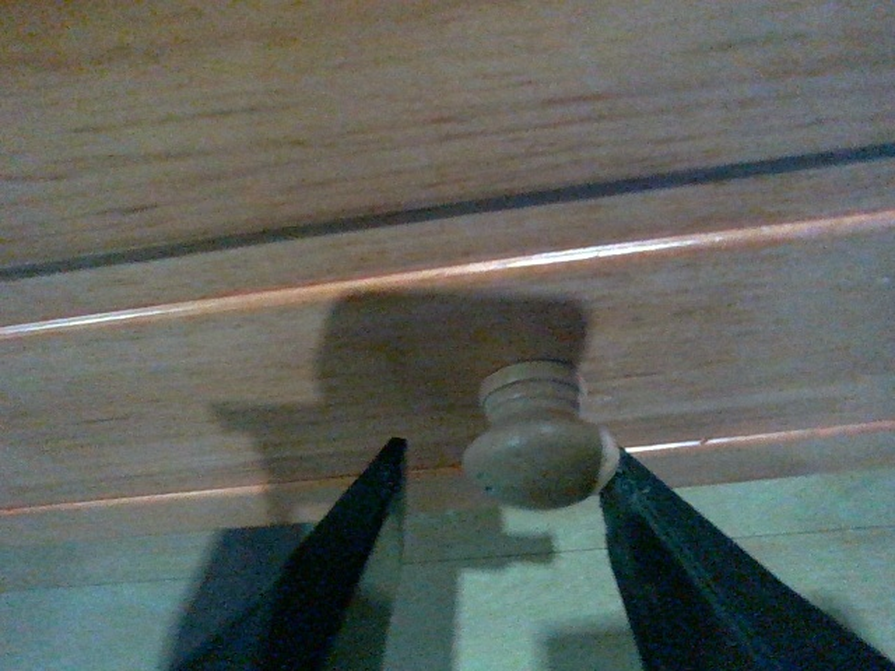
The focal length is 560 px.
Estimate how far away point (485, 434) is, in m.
0.082
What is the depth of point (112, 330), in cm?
7.6
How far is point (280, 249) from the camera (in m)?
0.068
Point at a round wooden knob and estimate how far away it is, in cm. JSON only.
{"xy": [539, 448], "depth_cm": 7.9}
